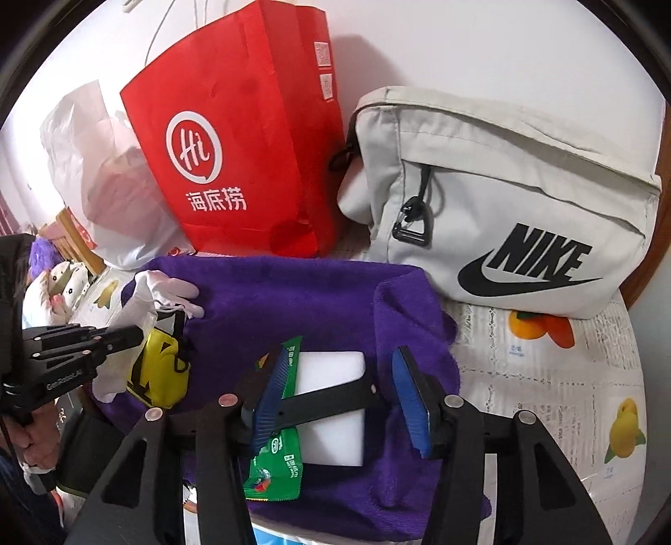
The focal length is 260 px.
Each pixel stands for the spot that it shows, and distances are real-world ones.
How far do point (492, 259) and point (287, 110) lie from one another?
7.80 inches

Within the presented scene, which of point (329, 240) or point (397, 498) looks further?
point (329, 240)

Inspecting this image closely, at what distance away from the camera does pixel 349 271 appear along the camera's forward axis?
0.230m

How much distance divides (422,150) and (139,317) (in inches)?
10.92

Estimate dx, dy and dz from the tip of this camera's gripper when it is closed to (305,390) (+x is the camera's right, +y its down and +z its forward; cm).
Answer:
(-2.4, 3.3, 3.0)

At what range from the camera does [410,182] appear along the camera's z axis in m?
0.188

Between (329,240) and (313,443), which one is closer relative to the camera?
(313,443)

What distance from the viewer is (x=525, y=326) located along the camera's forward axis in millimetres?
201

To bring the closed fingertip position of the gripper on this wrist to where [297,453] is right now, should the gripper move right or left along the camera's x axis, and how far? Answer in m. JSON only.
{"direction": "left", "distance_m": 0.026}

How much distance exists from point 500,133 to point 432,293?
0.443 feet

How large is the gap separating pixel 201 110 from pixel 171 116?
0.048m

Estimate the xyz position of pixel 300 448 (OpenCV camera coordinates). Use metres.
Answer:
(-0.025, 0.099, 0.133)

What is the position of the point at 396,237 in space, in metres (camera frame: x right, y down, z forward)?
(0.046, -0.040, 0.209)

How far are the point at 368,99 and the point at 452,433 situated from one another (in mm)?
219

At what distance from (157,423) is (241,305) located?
206 mm

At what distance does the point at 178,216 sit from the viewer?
304 millimetres

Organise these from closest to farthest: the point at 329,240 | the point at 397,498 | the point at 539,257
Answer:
the point at 397,498 → the point at 539,257 → the point at 329,240

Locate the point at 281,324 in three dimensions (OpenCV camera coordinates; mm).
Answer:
(-56, 37, 237)

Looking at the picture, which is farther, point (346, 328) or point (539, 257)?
point (346, 328)

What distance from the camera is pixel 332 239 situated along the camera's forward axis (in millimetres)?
290

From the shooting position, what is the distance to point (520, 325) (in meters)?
0.204

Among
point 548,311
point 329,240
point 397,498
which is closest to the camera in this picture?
point 397,498

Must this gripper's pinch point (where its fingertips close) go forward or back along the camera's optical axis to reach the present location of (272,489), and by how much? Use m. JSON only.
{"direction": "back", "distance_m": 0.018}

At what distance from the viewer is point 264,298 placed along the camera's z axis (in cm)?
25.9

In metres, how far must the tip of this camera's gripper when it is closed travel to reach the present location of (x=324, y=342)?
0.092

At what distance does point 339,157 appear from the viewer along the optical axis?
0.250 metres

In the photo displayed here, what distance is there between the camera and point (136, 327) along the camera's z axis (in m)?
0.173
